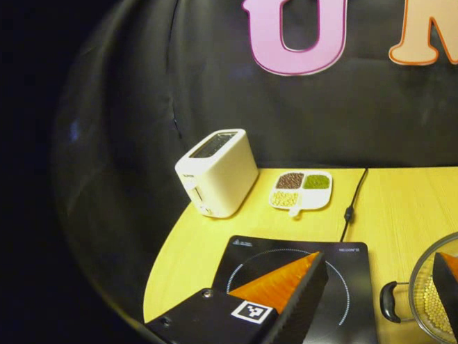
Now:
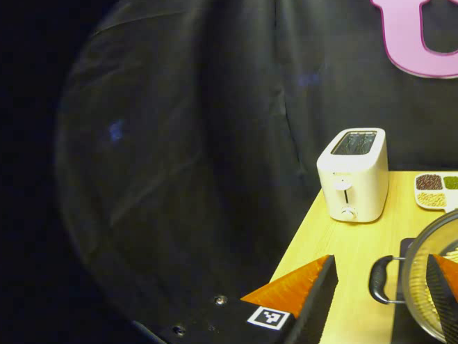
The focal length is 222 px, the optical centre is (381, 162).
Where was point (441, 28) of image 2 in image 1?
[301, 24]
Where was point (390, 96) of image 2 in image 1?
[255, 96]
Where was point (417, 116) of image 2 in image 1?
[280, 115]
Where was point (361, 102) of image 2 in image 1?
[233, 104]
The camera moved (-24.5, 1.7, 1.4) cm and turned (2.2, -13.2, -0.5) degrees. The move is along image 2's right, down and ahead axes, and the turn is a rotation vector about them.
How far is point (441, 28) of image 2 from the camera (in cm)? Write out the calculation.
Same point in image 1: (301, 24)
Lens distortion: too large to triangulate
Depth ≈ 44.7 cm
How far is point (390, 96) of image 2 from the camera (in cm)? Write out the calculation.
Same point in image 1: (255, 96)
Lens distortion: too large to triangulate
Depth ≈ 58.9 cm
